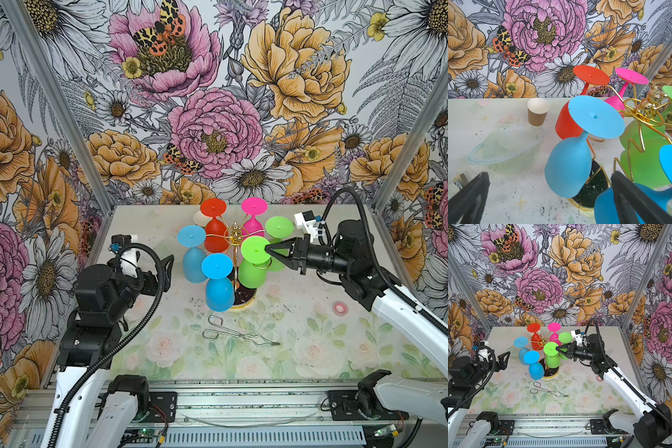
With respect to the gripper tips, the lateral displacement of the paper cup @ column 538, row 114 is 4.1cm left.
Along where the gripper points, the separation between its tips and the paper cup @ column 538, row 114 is 34.1cm.
